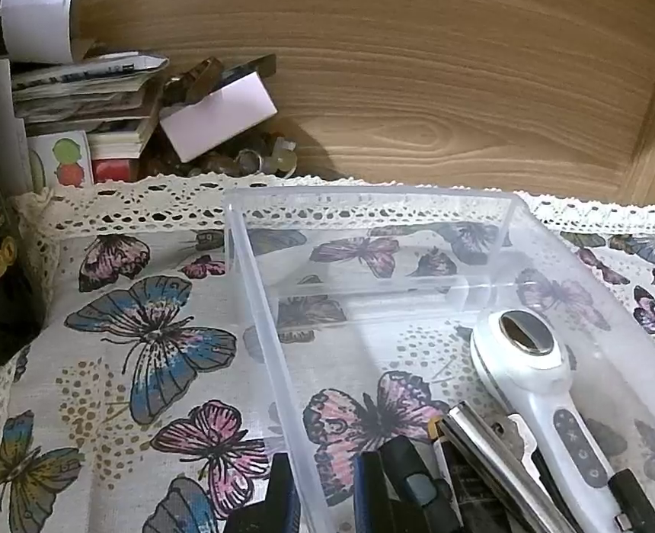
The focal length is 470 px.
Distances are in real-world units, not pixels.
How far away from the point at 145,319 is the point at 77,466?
9.2 centimetres

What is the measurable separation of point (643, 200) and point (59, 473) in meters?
0.595

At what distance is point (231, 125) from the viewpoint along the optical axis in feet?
0.980

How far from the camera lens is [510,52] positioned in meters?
0.384

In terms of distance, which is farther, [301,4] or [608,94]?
[608,94]

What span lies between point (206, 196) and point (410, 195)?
0.128 m

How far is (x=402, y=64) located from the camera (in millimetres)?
376

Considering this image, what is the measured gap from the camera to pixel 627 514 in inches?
5.64

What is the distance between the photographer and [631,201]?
48.0 centimetres

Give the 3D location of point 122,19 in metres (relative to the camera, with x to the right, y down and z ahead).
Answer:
(-0.153, -0.196, 0.299)

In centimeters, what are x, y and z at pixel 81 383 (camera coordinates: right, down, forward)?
(-12.1, 5.3, 20.1)

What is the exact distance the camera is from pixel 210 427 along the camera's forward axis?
0.191 m

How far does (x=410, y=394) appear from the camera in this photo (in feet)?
0.718

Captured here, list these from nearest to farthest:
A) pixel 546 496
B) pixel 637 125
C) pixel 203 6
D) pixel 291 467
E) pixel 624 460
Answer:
pixel 291 467, pixel 546 496, pixel 624 460, pixel 203 6, pixel 637 125

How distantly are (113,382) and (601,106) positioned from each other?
0.516m

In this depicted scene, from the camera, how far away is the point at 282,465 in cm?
10.5

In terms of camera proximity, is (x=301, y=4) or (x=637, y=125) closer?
(x=301, y=4)

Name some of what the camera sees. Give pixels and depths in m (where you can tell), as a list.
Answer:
- butterfly-print cloth (148, 345): 0.225 m
- small black adapter (643, 513): 0.140 m
- clear plastic bin (491, 216)
